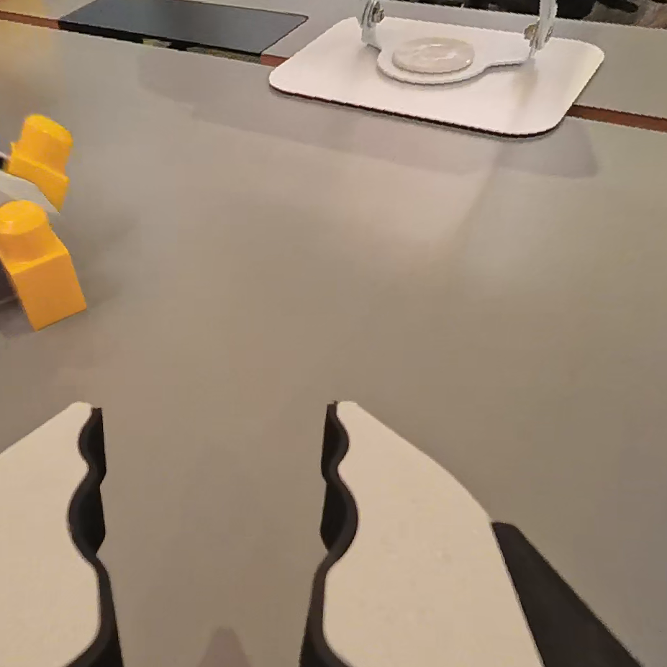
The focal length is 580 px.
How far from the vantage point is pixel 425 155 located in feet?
1.454

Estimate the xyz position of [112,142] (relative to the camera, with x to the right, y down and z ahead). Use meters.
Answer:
(-0.173, -0.140, 0.453)

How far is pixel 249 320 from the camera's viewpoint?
1.020ft

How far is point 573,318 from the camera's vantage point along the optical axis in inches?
12.72

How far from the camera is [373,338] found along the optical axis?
305 millimetres

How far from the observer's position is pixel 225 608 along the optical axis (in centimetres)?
19.2

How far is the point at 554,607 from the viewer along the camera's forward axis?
3.09 inches

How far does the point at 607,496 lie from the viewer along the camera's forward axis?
0.800 feet

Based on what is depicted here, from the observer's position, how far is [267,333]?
0.304 metres

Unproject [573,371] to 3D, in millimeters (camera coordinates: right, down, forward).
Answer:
(104, 23, 295)

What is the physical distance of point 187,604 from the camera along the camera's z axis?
0.628ft
